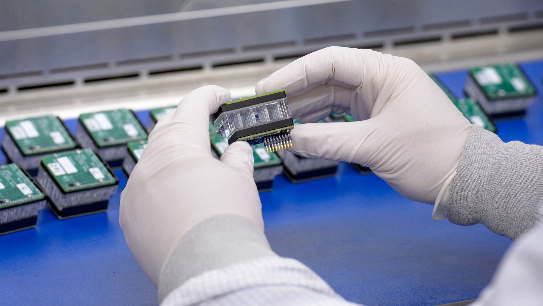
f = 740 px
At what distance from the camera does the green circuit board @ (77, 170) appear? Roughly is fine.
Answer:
0.64 metres
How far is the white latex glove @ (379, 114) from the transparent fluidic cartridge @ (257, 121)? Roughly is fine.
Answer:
0.10 metres
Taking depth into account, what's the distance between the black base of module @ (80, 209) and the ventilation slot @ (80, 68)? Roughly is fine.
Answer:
0.20 metres
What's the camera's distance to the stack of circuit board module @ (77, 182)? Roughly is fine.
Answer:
0.62 metres
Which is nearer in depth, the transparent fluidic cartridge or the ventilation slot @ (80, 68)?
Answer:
the transparent fluidic cartridge
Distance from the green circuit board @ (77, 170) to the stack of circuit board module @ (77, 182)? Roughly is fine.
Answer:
0.02 metres
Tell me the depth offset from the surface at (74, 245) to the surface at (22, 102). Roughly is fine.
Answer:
0.17 metres
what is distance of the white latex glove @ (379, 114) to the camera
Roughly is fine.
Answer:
0.59 metres
